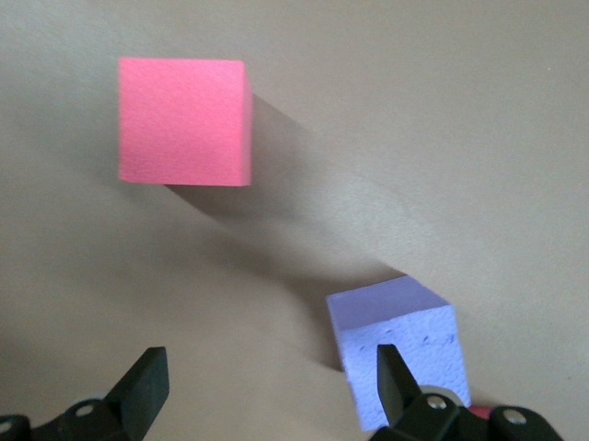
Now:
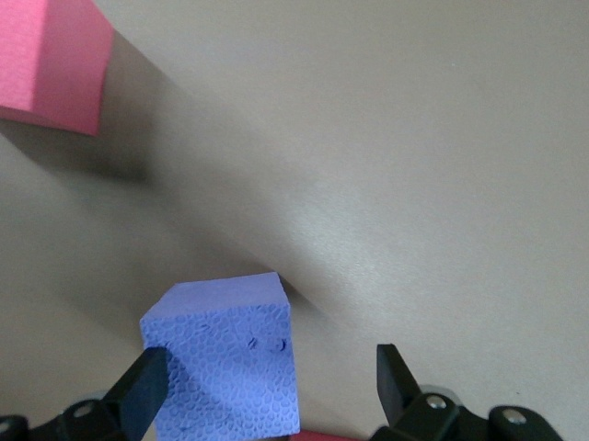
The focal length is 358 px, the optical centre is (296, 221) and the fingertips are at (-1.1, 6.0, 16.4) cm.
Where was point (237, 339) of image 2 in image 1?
[414, 338]
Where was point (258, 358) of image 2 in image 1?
[432, 351]
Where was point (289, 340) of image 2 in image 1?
[456, 334]
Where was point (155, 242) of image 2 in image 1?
[303, 262]
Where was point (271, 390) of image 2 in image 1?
[445, 375]
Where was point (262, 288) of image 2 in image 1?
[415, 292]
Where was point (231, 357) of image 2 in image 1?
[411, 353]
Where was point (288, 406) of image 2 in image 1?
[459, 386]
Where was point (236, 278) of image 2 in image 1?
[378, 285]
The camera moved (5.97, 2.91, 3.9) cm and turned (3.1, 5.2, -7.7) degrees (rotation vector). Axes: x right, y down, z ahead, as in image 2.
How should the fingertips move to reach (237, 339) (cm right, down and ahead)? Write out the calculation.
Match in image 1: (414, 338)
Lens distortion: small
Without the rotation = (414, 338) rotated by (-3.1, -5.2, 7.7) degrees = (363, 369)
Shift in x = 363 - 237 = 126 px
Pixels from centre = 363 - 296 = 67 px
Depth = (focal length * move right - pixels from centre * move ahead) / shift = (358 * 5.97 - 67 * 3.9) / 126 = (2137.26 - 261.3) / 126 = 1875.96 / 126 = 14.9 cm
Right of the camera = (x - centre x) * depth / focal length = (237 - 296) * 14.9 / 358 = -2.5 cm
Down from the camera = (y - centre y) * depth / focal length = (339 - 221) * 14.9 / 358 = 4.9 cm
Offset = (right, down, depth) - fingertips = (-2.5, 4.9, 14.9) - (-1.1, 6.0, 16.4) = (-1.4, -1.1, -1.5) cm
Would the fingertips close on that exact spot? maybe
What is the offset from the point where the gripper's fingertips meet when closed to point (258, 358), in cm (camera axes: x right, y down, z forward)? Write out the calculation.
Match in image 1: (432, 351)
Lens distortion: small
Without the rotation = (432, 351) rotated by (-3.1, -5.2, 7.7) degrees = (379, 384)
Shift in x = 379 - 258 = 121 px
Pixels from centre = 379 - 296 = 83 px
Depth = (focal length * move right - pixels from centre * move ahead) / shift = (358 * 5.97 - 83 * 3.9) / 121 = (2137.26 - 323.7) / 121 = 1813.56 / 121 = 15.0 cm
Right of the camera = (x - centre x) * depth / focal length = (258 - 296) * 15.0 / 358 = -1.6 cm
Down from the camera = (y - centre y) * depth / focal length = (358 - 221) * 15.0 / 358 = 5.7 cm
Offset = (right, down, depth) - fingertips = (-1.6, 5.7, 15.0) - (-1.1, 6.0, 16.4) = (-0.5, -0.3, -1.4) cm
Would the fingertips close on that exact spot? yes
